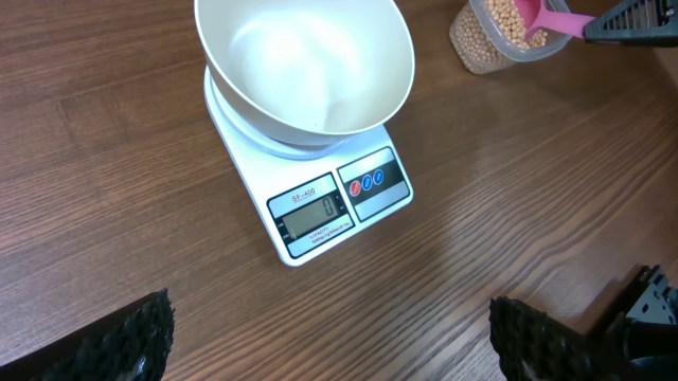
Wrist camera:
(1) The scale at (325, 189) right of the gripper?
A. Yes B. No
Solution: B
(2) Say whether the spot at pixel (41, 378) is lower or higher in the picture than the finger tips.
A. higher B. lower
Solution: B
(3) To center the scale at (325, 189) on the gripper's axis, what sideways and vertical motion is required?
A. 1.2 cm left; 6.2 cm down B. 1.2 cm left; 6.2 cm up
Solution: A
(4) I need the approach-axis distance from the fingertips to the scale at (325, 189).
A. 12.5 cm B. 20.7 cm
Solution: B
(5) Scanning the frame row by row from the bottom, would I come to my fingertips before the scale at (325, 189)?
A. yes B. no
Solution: A
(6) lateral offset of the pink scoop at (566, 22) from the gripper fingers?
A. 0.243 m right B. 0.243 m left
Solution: A
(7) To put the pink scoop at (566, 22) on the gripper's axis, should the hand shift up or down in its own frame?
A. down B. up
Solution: B
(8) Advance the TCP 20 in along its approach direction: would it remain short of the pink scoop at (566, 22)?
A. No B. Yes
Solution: A
